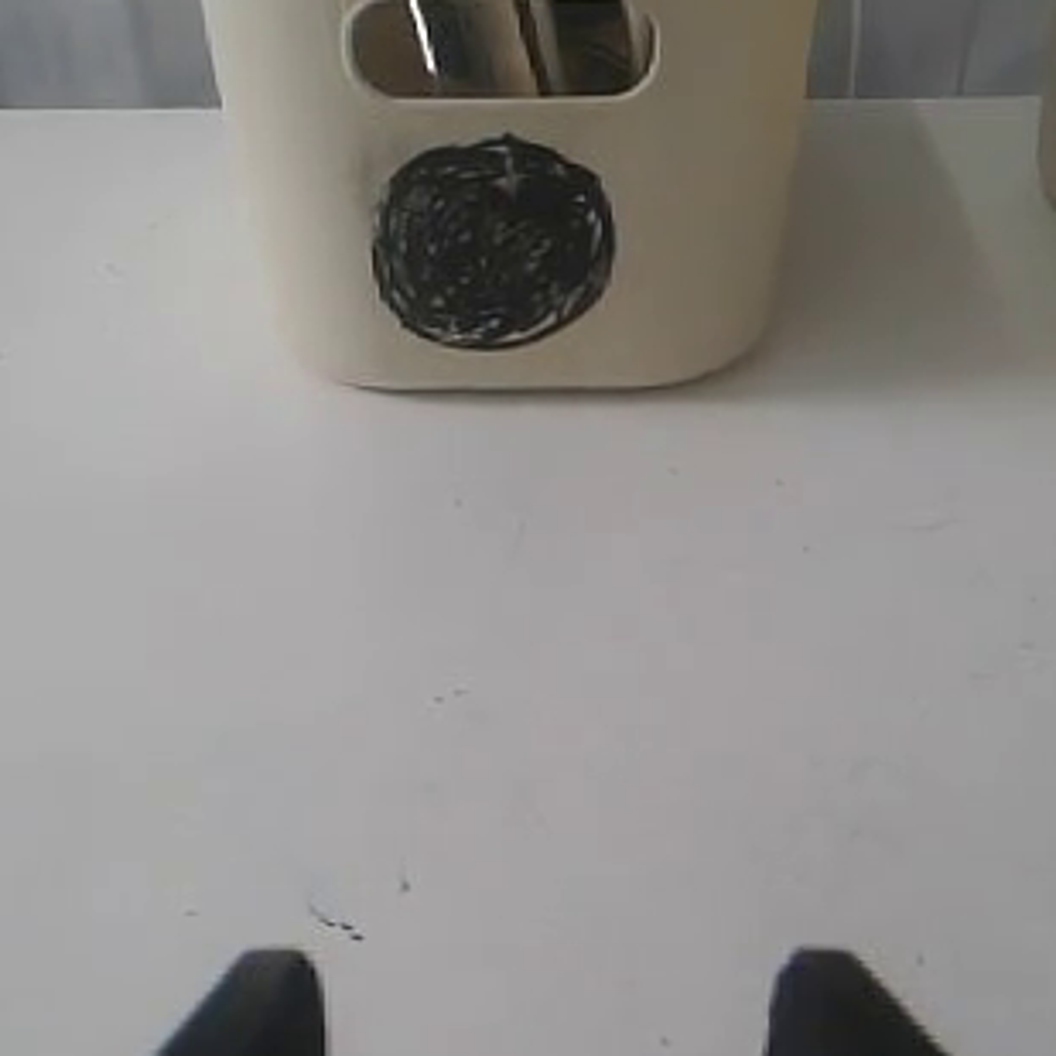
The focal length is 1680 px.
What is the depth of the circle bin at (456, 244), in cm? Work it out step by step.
Real size ≈ 15.6 cm
Edge pixels: (230, 133), (797, 133)
Size in the image = 797 − 230 = 567 px
Depth = focal length × real size ÷ size in the image = 1680 × 15.6 ÷ 567 = 46.2 cm
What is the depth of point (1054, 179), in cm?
59.4
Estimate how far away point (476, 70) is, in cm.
44.7
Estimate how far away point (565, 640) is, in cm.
40.6
